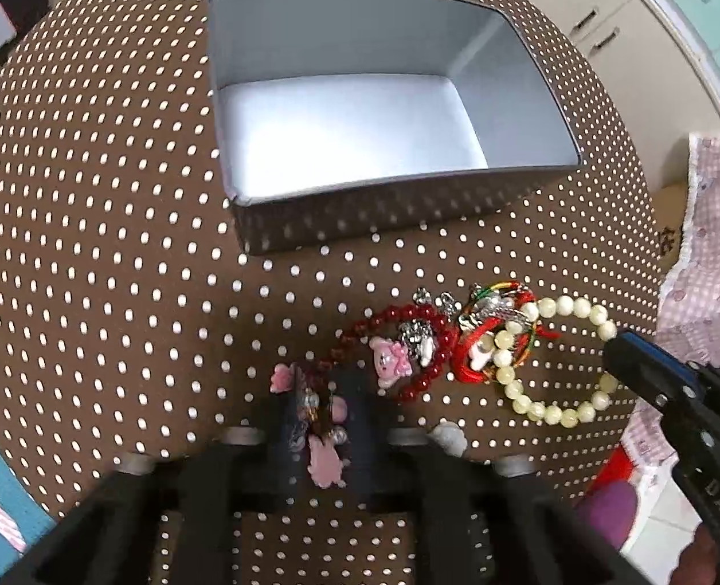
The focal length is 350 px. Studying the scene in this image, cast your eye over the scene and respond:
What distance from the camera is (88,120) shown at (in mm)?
120

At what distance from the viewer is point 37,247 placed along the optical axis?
0.11 metres

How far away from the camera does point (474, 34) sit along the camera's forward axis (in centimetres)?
13.3

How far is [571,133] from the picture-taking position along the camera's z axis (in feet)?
0.38

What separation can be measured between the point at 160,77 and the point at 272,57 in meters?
0.06

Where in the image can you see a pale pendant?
(451, 435)

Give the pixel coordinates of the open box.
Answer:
(382, 209)

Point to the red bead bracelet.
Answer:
(382,321)

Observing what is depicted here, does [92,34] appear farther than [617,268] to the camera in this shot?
No

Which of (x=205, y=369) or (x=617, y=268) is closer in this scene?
(x=205, y=369)

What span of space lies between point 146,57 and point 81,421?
7.15 inches

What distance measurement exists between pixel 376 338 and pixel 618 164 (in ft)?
0.85

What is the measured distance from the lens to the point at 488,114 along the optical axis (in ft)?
0.52

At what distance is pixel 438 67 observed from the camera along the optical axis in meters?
0.16

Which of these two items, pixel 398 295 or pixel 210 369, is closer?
pixel 210 369

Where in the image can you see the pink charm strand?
(325, 461)

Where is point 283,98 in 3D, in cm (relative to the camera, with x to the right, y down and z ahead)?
(-3.4, -9.2, 14.7)

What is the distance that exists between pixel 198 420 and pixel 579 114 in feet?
1.06

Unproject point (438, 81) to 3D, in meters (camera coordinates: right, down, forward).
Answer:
(0.047, -0.118, 0.172)

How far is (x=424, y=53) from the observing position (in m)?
0.15

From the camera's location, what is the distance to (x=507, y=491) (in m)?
0.07
